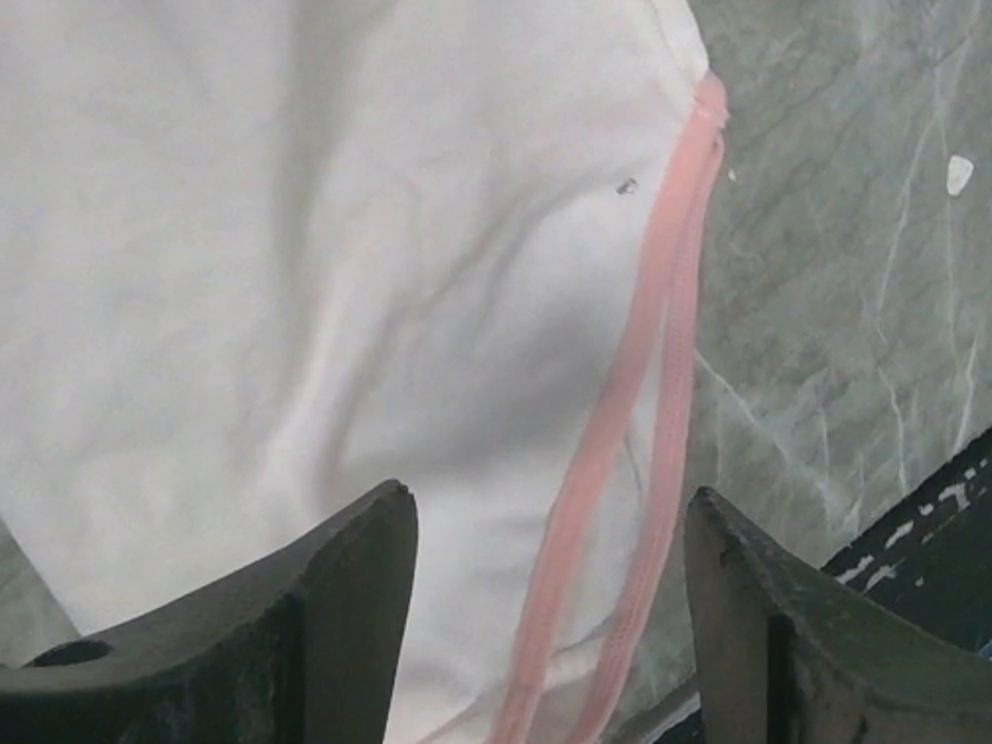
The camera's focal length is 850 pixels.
> Work out how far left or right the garment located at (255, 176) is from the claw.
2.2 inches left
> How much more forward travel do the fingers need to be level with the garment?
2.1 inches
